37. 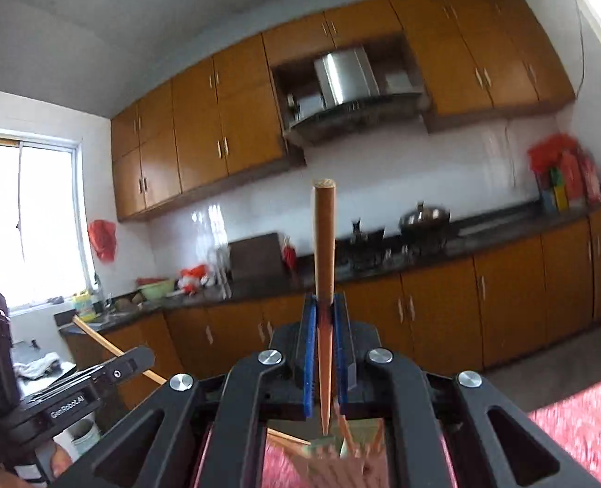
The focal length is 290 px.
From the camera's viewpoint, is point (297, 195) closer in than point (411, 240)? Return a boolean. False
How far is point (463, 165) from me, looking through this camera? 1.67 meters
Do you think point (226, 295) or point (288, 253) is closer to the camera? Point (226, 295)
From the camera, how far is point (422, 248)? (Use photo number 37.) 1.45 meters
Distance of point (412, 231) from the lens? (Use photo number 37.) 1.50 meters
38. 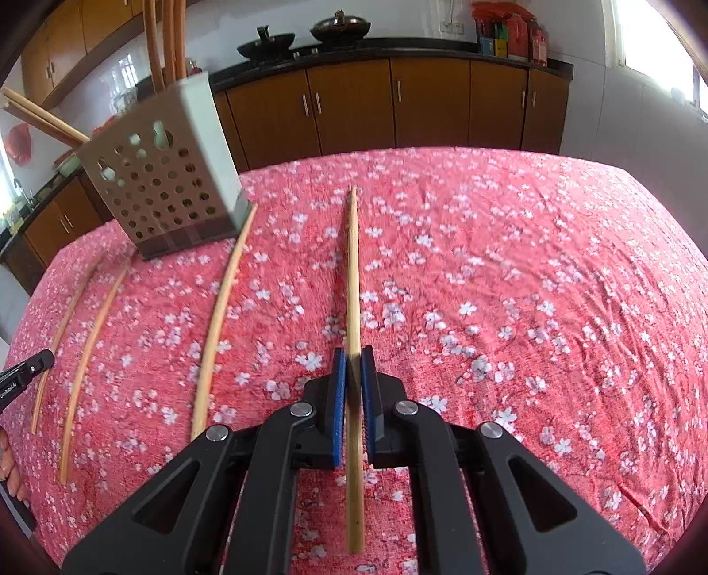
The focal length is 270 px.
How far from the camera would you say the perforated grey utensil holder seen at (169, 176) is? 0.17 meters
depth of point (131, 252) 0.24 meters
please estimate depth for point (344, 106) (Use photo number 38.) 1.07 meters
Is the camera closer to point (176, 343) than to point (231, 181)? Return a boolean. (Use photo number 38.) True
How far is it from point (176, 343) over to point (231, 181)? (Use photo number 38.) 0.14 meters
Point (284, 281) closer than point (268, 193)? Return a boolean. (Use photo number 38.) True
